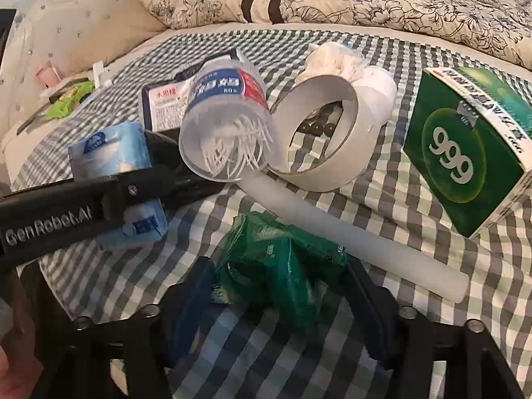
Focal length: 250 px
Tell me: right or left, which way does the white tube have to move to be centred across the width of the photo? Left
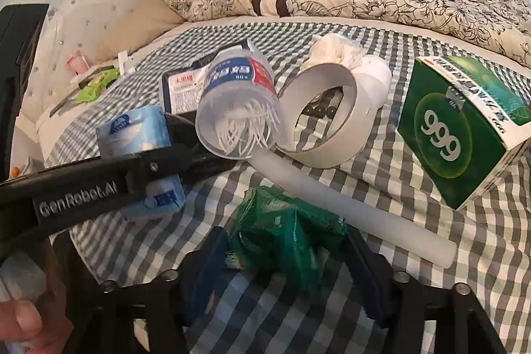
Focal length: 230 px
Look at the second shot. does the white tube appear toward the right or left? Right
